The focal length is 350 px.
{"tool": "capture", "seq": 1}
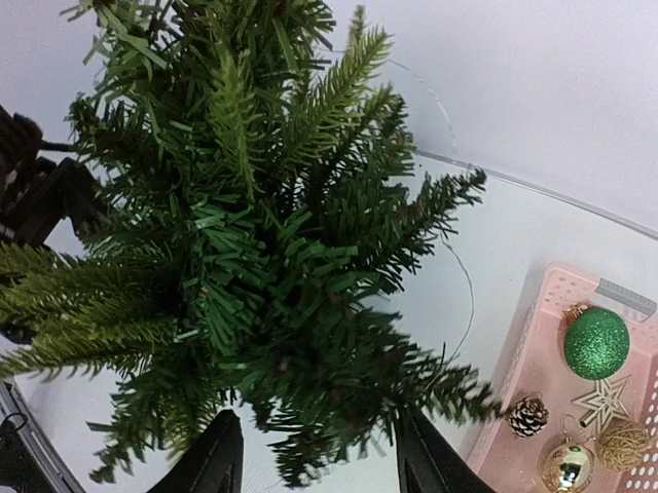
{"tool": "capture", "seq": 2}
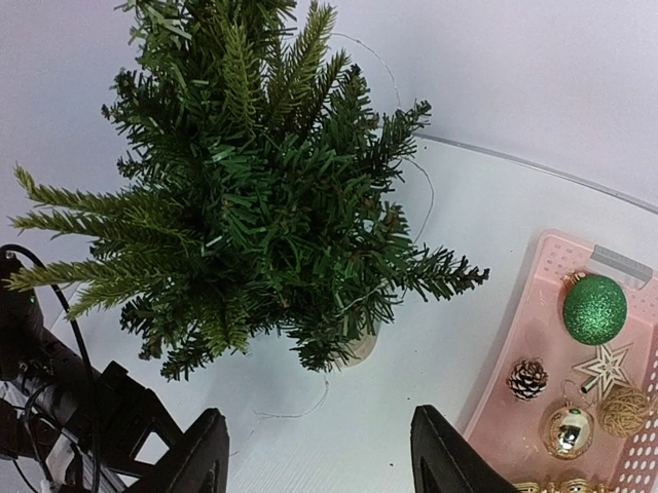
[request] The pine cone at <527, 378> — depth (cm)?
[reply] 29.8cm.
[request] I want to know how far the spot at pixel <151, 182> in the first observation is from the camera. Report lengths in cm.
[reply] 9.9cm.
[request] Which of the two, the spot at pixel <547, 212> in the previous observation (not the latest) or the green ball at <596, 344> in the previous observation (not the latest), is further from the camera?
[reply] The spot at pixel <547, 212> in the previous observation (not the latest).
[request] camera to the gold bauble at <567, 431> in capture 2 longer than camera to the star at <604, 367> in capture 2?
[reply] No.
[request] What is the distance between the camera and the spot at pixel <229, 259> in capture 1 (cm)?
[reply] 9.6cm.
